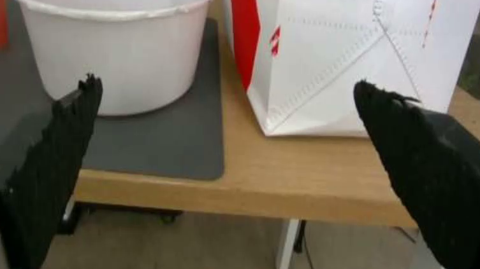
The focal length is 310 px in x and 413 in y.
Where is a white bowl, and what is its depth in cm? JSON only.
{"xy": [122, 21], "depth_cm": 28.0}
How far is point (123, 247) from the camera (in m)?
1.148
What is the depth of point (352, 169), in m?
0.311
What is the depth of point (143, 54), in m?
0.307
